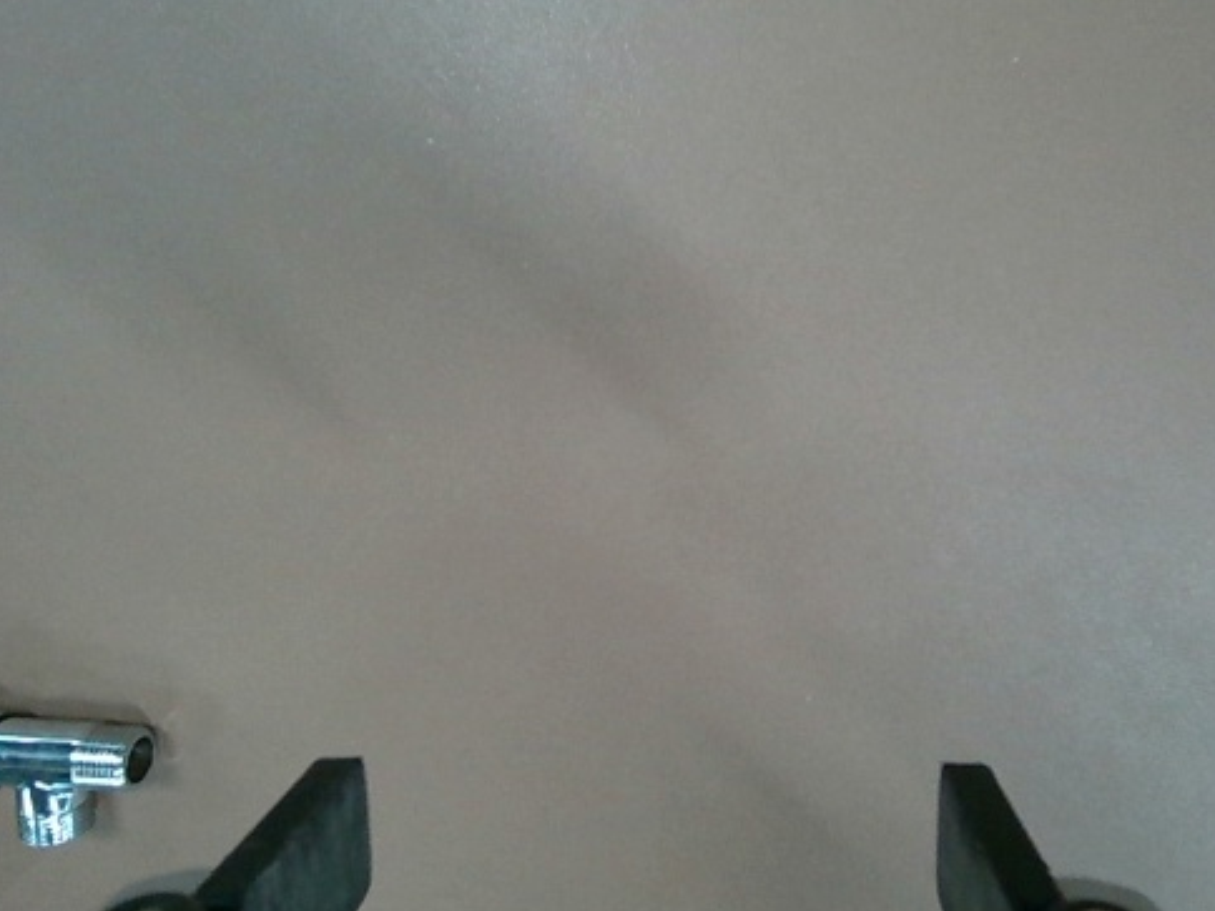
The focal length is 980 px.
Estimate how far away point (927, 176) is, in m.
0.268
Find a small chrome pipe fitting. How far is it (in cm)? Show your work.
Pixel: (56, 764)
Edge pixels: (32, 844), (45, 719)
Size in the image = sqrt((45 - 32)^2 + (844 - 719)^2) = 126 px
True size ≈ 4.0 cm
Distance from the camera = focal length * true size / size in the image = 980 * 4.0 / 126 = 31.1 cm
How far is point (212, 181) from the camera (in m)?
0.277
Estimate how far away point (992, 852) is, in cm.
12.3
